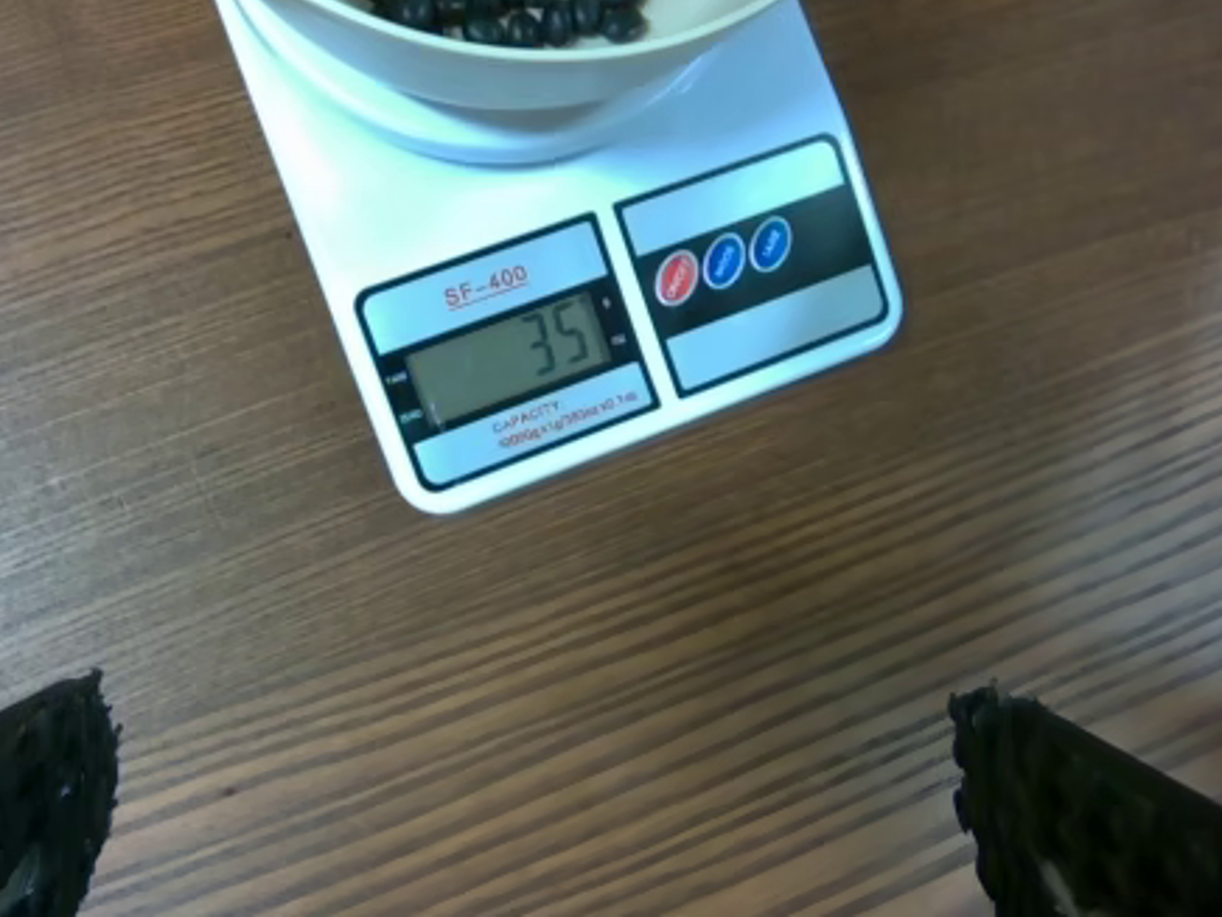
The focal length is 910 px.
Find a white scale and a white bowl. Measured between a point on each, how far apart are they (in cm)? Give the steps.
White scale: at (601, 267), depth ≈ 24.3 cm
White bowl: at (477, 79), depth ≈ 17.3 cm
Offset across the image ≈ 3.6 cm
Depth offset = 24.3 − 17.3 = 7.0 cm
Distance = √(offset across the image² + depth offset²) = √(3.6² + 7.0²) = 7.9 cm
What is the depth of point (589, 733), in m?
0.255
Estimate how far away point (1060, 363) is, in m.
0.283
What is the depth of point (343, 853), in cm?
24.3
